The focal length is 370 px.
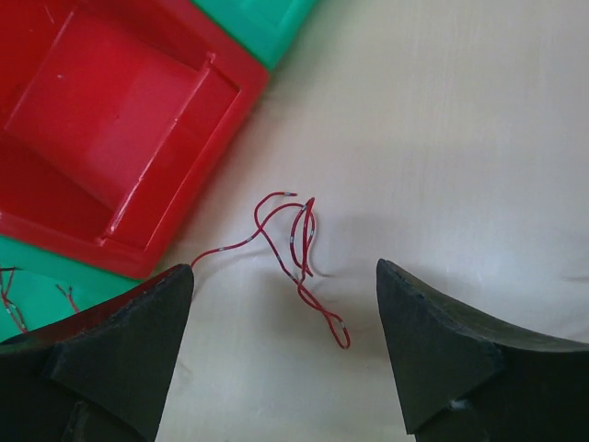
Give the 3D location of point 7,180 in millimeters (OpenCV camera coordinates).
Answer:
(-144, -21, 180)

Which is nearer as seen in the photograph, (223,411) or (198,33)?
(198,33)

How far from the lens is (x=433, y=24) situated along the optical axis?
0.186m

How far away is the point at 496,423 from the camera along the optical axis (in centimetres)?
6.4

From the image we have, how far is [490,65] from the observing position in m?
0.176

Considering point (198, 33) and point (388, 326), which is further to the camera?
point (198, 33)

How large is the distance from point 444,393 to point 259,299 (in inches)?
4.88

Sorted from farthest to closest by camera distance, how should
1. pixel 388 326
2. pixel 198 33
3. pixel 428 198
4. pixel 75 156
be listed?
pixel 75 156 → pixel 428 198 → pixel 198 33 → pixel 388 326

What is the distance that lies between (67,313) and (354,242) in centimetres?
17.9

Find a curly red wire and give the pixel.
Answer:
[303, 286]

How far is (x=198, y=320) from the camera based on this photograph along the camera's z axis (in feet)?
0.658

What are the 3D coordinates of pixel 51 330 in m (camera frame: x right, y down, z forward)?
(-0.056, 0.024, 0.082)

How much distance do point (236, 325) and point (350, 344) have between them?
0.061 m

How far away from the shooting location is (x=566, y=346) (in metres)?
0.061

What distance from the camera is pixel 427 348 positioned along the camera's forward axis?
91 mm

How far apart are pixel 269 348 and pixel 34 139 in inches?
8.23

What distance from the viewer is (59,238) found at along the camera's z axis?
154 millimetres

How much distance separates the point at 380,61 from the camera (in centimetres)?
19.1
